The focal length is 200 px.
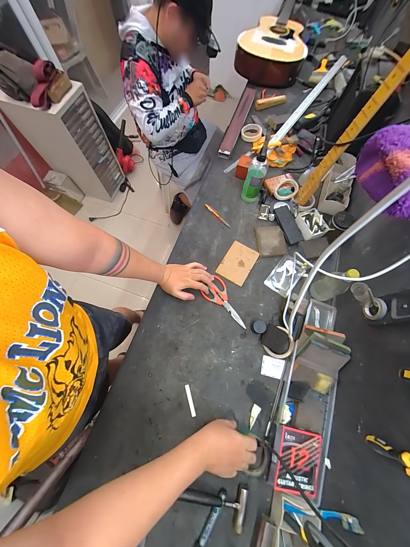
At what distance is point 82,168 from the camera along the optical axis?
1.407 m

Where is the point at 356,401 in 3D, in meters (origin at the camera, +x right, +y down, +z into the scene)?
(0.362, 0.306, 0.471)

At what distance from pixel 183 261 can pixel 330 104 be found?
1029mm

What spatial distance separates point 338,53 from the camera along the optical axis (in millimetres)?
1125

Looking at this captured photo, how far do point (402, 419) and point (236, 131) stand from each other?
1.109 metres

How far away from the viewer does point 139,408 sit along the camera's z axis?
551 mm

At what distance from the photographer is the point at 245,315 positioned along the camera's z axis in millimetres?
642

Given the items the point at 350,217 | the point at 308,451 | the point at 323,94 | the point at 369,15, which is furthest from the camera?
the point at 369,15

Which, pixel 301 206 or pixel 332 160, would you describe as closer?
pixel 332 160

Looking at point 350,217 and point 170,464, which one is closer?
point 170,464

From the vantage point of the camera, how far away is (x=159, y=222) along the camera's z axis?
5.517 ft

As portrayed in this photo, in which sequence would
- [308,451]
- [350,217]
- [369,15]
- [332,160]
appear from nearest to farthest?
[308,451] < [332,160] < [350,217] < [369,15]

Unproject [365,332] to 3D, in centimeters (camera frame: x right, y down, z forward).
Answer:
(39.7, 14.6, 48.5)

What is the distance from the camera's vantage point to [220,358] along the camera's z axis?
1.957 feet

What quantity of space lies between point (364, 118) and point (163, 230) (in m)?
1.395

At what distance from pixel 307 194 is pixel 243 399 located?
2.356 ft

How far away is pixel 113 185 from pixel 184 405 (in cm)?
180.4

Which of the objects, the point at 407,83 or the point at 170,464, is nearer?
the point at 170,464

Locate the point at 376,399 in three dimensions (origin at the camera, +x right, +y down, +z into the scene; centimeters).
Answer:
(36.6, 26.8, 42.0)

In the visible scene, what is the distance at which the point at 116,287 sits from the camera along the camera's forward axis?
4.786 ft

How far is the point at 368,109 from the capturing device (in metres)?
0.524

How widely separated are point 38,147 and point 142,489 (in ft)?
6.250

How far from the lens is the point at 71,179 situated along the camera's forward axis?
1.567m
